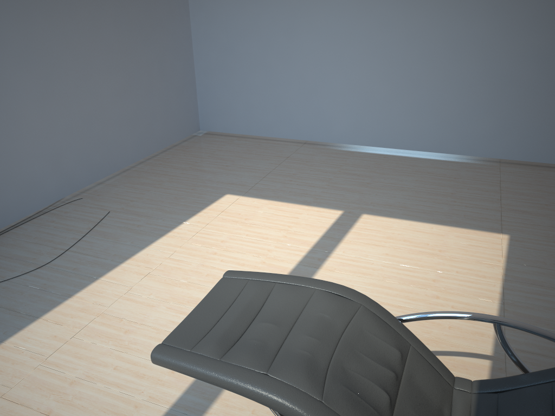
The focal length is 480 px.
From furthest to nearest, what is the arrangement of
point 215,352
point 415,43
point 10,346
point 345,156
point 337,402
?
1. point 345,156
2. point 415,43
3. point 10,346
4. point 215,352
5. point 337,402

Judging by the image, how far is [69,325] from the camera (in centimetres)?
298

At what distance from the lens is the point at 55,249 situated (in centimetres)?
386

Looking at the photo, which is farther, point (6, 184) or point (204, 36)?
point (204, 36)

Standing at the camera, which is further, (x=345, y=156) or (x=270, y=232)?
(x=345, y=156)

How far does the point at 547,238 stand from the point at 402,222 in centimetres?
113

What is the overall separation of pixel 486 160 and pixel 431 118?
806mm

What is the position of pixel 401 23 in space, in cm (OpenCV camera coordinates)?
(139, -206, 537)

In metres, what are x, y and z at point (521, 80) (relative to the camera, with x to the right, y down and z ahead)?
(2.61, -1.37, 5.15)

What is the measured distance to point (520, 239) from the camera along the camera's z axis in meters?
3.87

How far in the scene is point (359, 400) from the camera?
1616 millimetres

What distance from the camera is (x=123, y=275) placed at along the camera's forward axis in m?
3.49

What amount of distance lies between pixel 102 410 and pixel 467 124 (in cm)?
481

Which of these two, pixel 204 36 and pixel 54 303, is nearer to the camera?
pixel 54 303

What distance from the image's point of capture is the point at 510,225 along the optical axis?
4.10 meters

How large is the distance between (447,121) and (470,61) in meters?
0.70

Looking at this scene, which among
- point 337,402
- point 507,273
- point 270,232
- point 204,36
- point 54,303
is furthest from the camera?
point 204,36

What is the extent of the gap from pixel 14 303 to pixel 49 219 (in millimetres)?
1341

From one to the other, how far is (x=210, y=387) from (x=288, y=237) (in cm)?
170

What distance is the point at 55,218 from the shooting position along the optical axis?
442 centimetres

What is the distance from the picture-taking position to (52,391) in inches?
97.9

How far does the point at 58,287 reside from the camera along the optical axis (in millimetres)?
3368

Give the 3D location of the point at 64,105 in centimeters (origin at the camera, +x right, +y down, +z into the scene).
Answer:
(-204, -98, 460)
